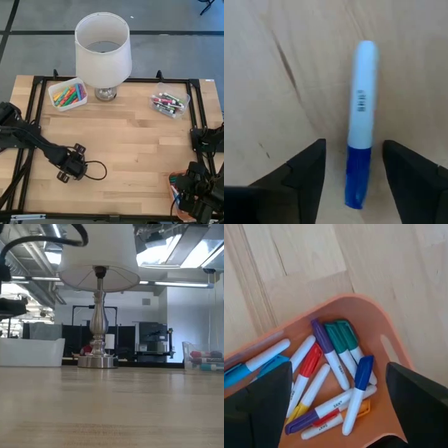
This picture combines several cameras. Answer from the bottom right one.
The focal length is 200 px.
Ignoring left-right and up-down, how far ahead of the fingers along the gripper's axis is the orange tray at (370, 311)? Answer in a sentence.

Projected onto the approach axis, the distance from the fingertips to the orange tray at (370, 311) comes to 71 mm.

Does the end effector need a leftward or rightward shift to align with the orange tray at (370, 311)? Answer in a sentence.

In this image, the orange tray at (370, 311) sits on the gripper's right.

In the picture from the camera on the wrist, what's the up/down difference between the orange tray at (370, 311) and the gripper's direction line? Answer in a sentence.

Measured in the wrist cam image, the orange tray at (370, 311)'s vertical distance from the end effector's aim line is 15 mm up.

